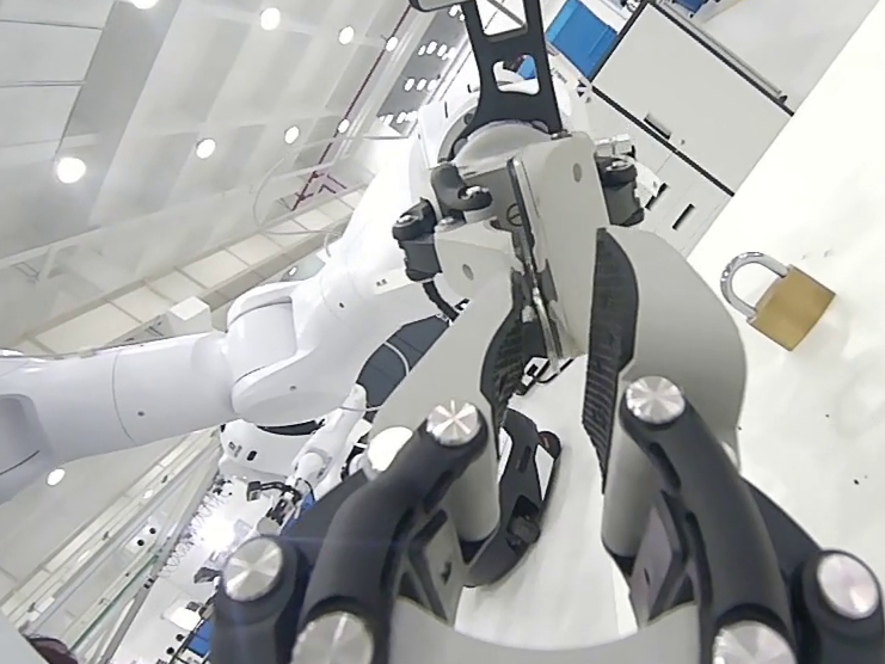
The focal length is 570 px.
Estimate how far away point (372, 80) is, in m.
6.755
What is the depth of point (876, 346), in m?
0.278
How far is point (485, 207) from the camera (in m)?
0.214
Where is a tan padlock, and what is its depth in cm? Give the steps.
Pixel: (792, 306)
Opposite edges: (750, 325), (790, 267)
Span in the image = √((790 − 750)² + (325 − 267)²) = 70 px
Actual span ≈ 4.1 cm
Distance = focal length × actual span ÷ span in the image = 570 × 4.1 ÷ 70 = 33.4 cm
